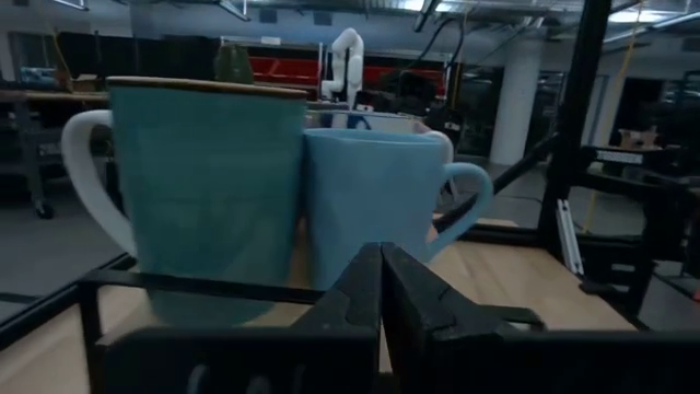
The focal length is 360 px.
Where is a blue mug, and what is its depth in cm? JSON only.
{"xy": [372, 213], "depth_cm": 18.7}
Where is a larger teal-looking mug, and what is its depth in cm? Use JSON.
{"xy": [209, 192], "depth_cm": 16.4}
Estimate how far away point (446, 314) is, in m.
0.064
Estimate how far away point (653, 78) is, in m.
4.451
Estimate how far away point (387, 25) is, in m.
4.902
